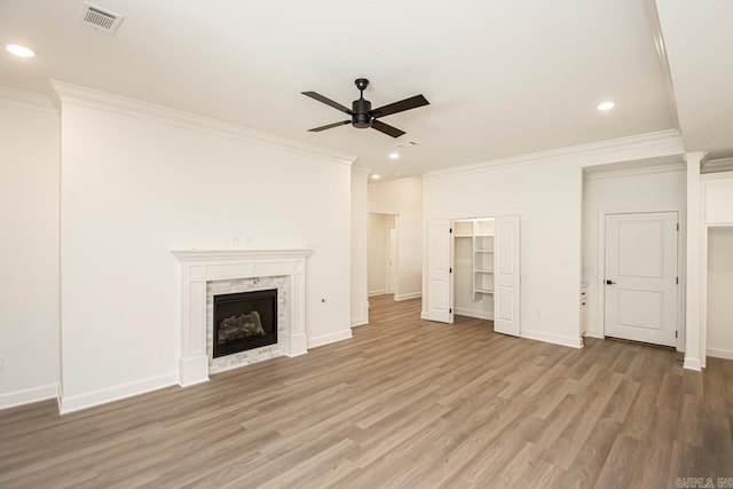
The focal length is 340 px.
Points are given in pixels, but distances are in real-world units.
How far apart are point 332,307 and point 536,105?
3877 millimetres

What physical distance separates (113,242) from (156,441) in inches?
77.7

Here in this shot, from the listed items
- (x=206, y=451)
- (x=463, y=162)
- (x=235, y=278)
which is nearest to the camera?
(x=206, y=451)

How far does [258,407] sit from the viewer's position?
10.8ft

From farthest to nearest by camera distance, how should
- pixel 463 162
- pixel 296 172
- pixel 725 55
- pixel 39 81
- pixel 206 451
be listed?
pixel 463 162 > pixel 296 172 > pixel 39 81 > pixel 206 451 > pixel 725 55

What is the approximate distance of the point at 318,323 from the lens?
17.4ft

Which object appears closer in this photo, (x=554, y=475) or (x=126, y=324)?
(x=554, y=475)

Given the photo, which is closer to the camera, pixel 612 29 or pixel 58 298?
pixel 612 29

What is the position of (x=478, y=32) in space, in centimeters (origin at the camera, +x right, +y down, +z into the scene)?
(78, -148, 239)

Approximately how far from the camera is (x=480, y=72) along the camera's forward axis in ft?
9.66

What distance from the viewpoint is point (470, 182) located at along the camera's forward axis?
21.3ft

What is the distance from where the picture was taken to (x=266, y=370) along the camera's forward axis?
13.9ft

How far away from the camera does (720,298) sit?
15.5 feet

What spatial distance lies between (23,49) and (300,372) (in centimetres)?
387

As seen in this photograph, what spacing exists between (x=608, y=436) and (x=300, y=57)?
3.95m

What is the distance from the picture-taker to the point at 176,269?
3885mm

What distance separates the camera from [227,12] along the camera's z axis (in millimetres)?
2209

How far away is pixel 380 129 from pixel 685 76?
7.49 feet

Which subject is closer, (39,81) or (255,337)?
(39,81)

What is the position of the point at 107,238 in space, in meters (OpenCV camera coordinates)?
(-2.60, -0.06, 3.45)

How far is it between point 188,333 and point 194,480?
6.23 feet

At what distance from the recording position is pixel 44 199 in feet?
11.5

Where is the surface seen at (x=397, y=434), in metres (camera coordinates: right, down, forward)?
(0.26, 1.56, 2.82)
